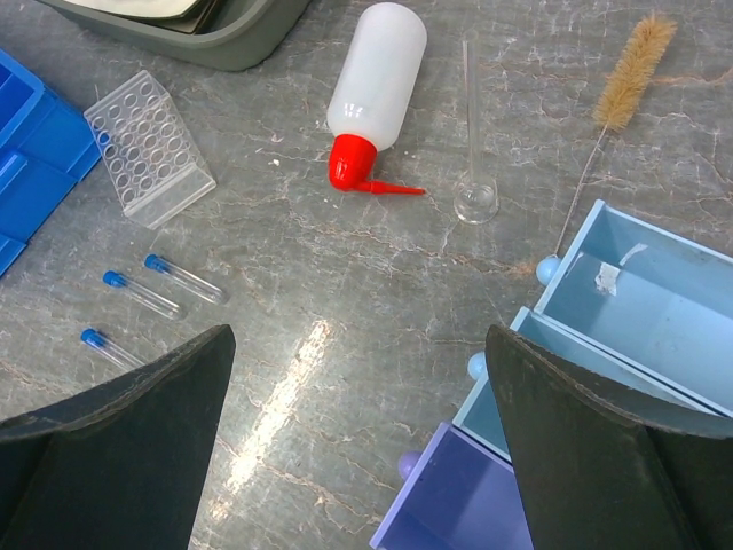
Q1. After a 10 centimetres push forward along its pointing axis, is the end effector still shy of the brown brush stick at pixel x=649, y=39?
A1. Yes

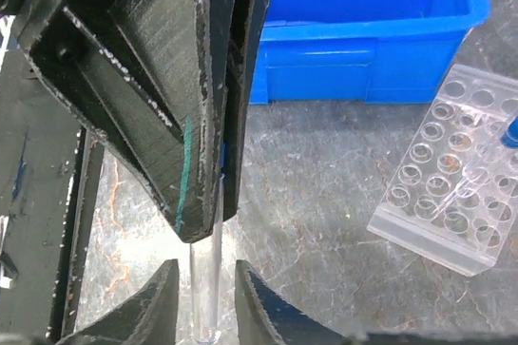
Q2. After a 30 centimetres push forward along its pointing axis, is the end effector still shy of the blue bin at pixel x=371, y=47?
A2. No

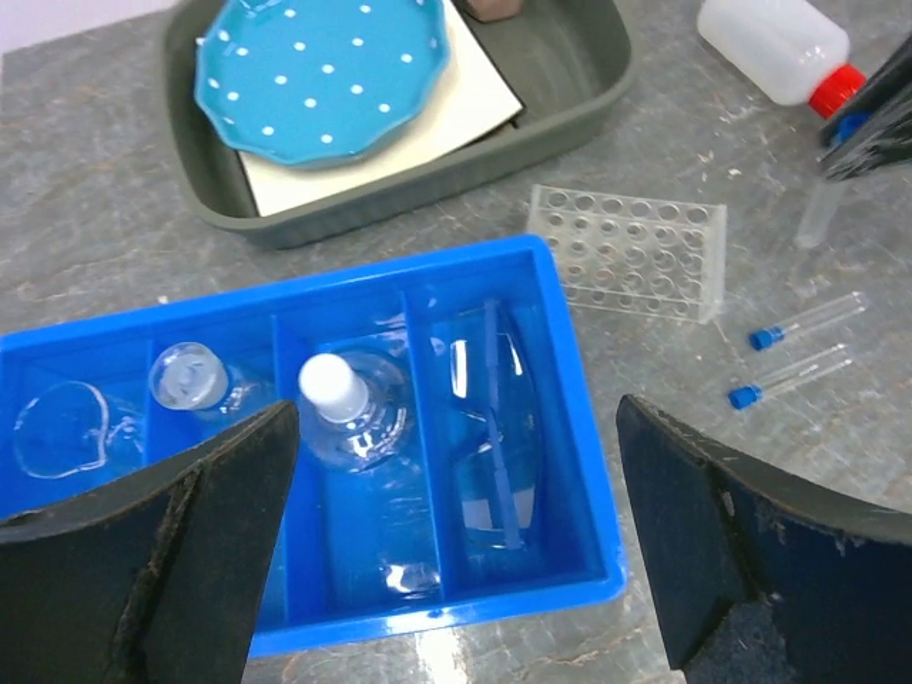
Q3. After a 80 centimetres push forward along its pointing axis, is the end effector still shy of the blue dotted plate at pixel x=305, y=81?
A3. No

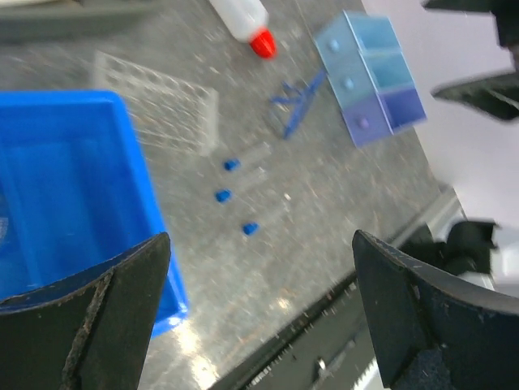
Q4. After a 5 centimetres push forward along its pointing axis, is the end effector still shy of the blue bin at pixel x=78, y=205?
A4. Yes

